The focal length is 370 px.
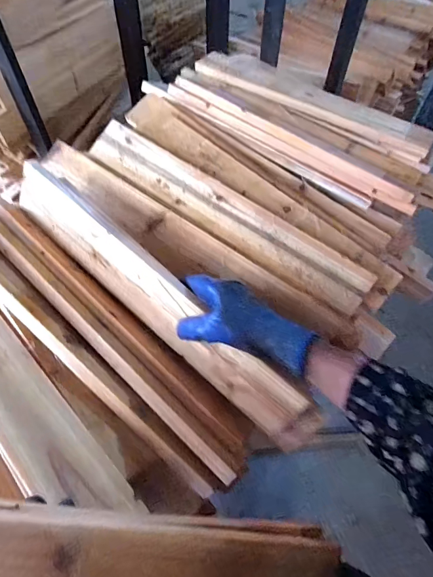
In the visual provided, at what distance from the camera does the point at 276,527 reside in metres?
0.338

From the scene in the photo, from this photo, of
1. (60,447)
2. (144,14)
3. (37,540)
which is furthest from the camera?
(144,14)

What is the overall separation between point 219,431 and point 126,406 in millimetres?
112

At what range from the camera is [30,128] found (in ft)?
3.138

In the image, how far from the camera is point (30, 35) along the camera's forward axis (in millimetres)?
867

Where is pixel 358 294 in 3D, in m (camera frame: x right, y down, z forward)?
(0.196, 0.008, 0.515)

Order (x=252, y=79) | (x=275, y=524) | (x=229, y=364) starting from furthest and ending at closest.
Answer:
(x=252, y=79)
(x=229, y=364)
(x=275, y=524)

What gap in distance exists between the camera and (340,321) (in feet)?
1.611

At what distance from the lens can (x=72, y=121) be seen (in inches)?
42.42

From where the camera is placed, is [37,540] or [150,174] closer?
[37,540]

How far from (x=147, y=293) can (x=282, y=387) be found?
0.677ft

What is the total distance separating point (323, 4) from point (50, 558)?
1712 millimetres

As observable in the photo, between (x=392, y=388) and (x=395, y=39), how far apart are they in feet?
4.537

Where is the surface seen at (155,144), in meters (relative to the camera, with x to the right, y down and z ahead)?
(-0.101, -0.239, 0.620)

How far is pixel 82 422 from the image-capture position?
41.0cm

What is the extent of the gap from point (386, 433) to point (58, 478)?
0.314 metres

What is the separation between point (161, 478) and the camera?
1.498 ft

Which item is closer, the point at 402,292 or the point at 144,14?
the point at 402,292

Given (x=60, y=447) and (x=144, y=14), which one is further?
(x=144, y=14)

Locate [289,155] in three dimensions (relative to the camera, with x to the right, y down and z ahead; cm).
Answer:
(12.8, -23.3, 65.6)

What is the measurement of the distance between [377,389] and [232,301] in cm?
16.8

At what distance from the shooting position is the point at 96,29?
3.277 ft

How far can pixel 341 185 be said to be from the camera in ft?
2.047
